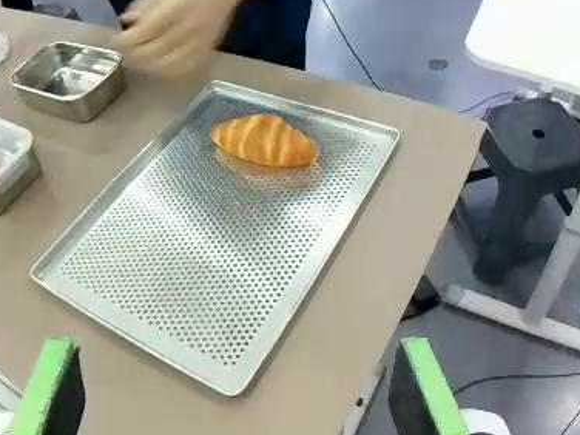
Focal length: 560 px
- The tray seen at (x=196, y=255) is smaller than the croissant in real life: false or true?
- false
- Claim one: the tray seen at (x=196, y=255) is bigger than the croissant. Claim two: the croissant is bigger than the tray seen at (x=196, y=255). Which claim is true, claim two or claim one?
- claim one
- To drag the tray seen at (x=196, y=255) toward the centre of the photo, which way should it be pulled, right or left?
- right
